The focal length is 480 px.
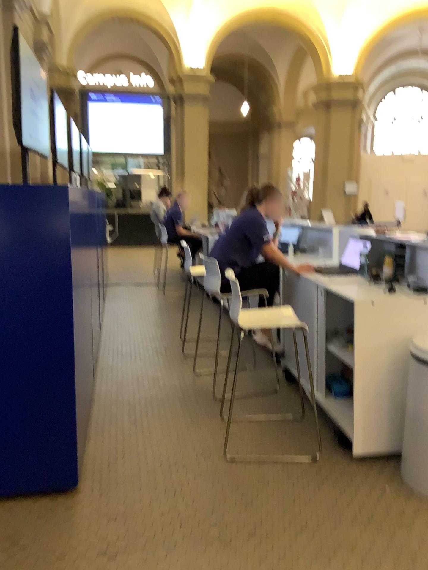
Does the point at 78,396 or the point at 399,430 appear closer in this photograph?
the point at 399,430

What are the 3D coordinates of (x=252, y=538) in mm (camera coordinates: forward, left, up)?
(2027, -157, -1087)

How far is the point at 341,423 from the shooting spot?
110 inches

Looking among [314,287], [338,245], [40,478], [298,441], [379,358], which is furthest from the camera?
[338,245]

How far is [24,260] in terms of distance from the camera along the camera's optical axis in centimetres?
217

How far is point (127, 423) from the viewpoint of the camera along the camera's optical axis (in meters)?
3.03

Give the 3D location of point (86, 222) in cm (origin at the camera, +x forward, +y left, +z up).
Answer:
(227, 61, 29)

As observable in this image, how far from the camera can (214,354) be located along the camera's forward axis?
4387mm

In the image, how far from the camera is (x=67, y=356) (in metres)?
2.24

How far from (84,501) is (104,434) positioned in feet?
2.09

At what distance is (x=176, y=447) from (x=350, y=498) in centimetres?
99

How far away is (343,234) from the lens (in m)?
4.11

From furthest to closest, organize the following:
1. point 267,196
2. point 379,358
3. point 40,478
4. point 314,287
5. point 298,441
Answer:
point 267,196, point 314,287, point 298,441, point 379,358, point 40,478

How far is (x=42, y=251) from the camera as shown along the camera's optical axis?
85.9 inches

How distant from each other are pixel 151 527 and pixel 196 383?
1668 mm

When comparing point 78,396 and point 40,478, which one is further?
point 78,396

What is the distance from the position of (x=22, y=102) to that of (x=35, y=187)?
1.49 feet

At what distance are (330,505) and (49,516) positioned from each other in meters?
1.30

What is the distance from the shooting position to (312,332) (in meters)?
3.27

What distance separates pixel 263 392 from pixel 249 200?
142 cm

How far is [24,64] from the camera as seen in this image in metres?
2.30

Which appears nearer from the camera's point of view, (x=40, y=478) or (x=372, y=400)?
(x=40, y=478)

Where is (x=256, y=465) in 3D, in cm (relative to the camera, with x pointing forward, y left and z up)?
(257, -22, -98)
